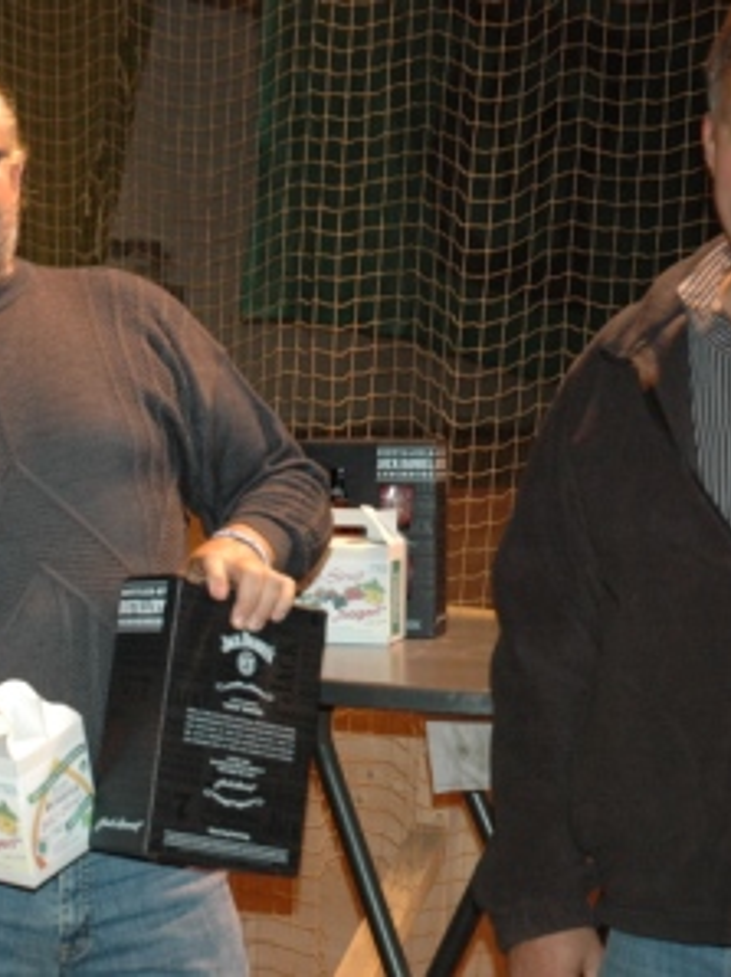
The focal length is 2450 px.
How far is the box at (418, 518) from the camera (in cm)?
351.9
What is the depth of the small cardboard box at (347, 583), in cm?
342.5
